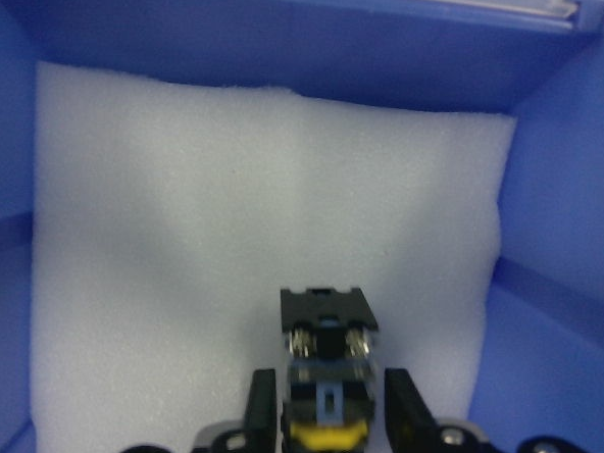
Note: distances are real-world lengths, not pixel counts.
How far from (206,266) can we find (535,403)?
13.7cm

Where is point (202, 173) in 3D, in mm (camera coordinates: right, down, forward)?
(-41, -22, 194)

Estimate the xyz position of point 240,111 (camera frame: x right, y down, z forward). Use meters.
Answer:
(-0.025, -0.046, 0.192)

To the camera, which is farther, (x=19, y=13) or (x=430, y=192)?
(x=430, y=192)

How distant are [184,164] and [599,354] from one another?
6.36 inches

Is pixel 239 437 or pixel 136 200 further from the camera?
pixel 136 200

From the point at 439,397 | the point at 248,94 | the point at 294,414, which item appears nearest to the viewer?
the point at 294,414

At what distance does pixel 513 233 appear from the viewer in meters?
0.198

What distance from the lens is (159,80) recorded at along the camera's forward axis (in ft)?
0.621

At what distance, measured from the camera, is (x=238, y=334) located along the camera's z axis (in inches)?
7.99

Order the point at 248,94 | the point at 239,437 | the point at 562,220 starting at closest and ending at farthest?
the point at 239,437 → the point at 562,220 → the point at 248,94

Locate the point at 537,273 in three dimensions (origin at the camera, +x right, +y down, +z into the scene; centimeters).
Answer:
(9.0, 1.8, 18.3)

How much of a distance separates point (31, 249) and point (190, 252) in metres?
0.063

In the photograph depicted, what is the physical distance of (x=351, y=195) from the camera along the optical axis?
20.0 centimetres

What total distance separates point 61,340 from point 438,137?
17.9 centimetres

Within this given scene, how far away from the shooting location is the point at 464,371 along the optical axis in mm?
213

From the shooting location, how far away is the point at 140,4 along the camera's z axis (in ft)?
0.501

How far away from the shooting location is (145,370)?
7.92 inches

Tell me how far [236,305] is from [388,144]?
0.306ft

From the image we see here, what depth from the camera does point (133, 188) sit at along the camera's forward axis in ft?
0.629

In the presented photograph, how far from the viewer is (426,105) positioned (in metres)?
0.199

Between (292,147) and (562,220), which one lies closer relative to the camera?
(562,220)

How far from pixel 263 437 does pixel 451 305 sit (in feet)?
0.390
